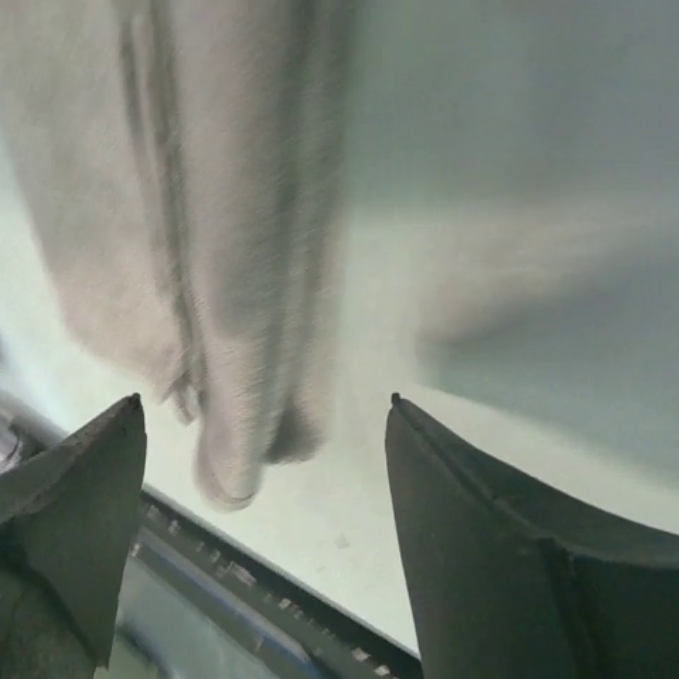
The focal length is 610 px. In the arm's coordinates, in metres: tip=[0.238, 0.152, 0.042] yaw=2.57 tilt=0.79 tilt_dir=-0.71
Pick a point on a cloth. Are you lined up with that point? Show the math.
Cloth: pixel (167, 99)
Where the gripper would land if lowered straight down: (351, 341)
Offset right in the image ≈ -0.062 m
Offset up in the image ≈ 0.050 m
Image right, in the arm's axes = (cos(yaw), sin(yaw)) = (cos(2.57), sin(2.57)) = (-0.841, 0.541)
Image up, in the arm's axes = (-sin(yaw), cos(yaw)) = (-0.541, -0.841)
Move = offset right × image right + offset up × image up = -0.062 × (-0.841, 0.541) + 0.050 × (-0.541, -0.841) = (0.025, -0.076) m
New position = tip + move = (0.238, 0.152) + (0.025, -0.076) = (0.263, 0.076) m
Distance to move = √(0.025² + (-0.076)²) = 0.080 m
Lined up (within 0.02 m)? 0.080 ≥ 0.02, so no
